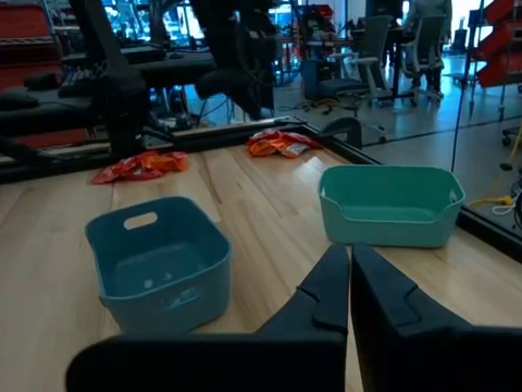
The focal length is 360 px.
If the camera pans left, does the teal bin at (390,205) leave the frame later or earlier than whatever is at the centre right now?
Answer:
earlier
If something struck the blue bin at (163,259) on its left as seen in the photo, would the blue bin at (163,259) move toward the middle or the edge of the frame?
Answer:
the middle
